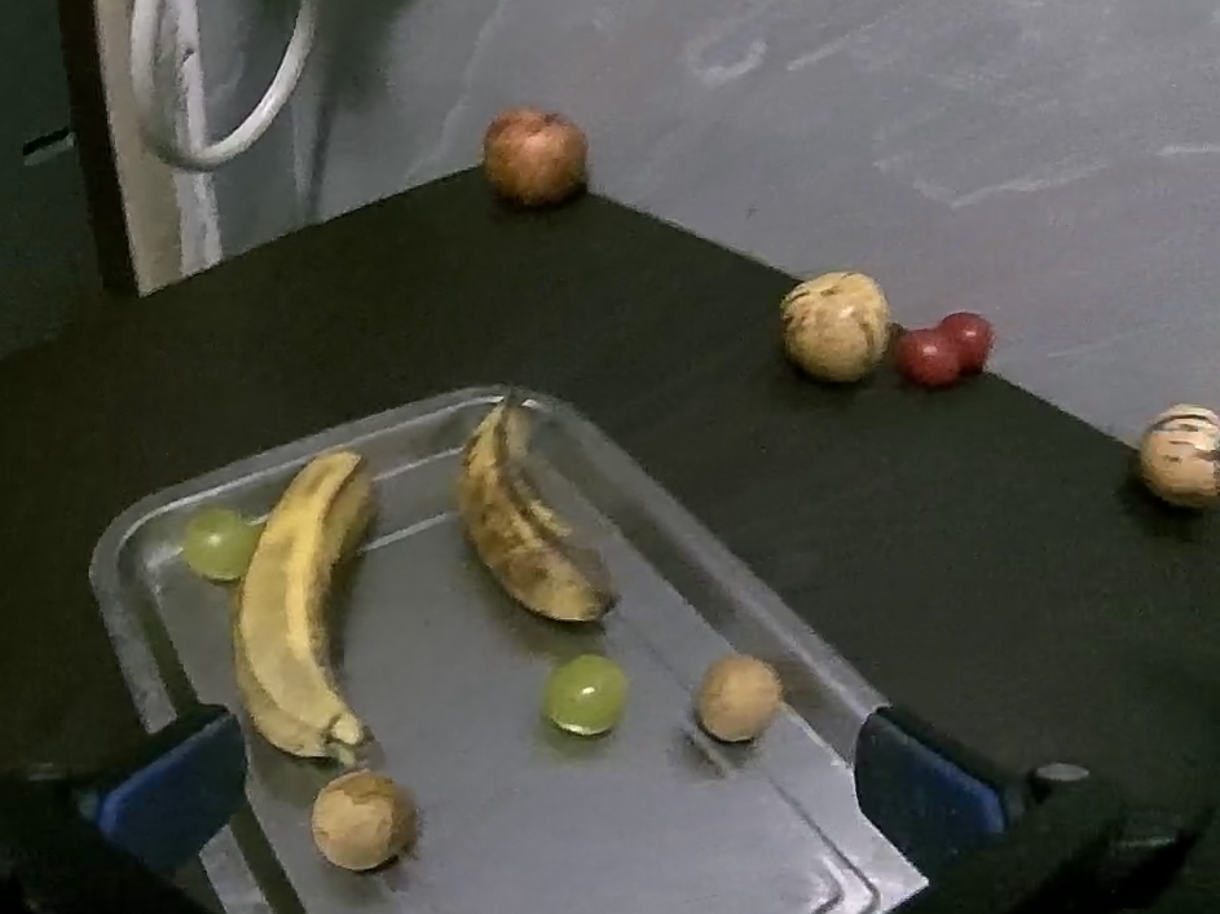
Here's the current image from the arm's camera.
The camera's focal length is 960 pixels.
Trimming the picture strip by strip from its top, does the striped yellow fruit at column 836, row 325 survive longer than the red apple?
Yes
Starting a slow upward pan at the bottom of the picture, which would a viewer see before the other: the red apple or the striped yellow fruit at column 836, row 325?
The striped yellow fruit
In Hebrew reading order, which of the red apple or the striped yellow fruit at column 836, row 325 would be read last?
The red apple
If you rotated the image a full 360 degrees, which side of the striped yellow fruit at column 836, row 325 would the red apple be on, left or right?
Left
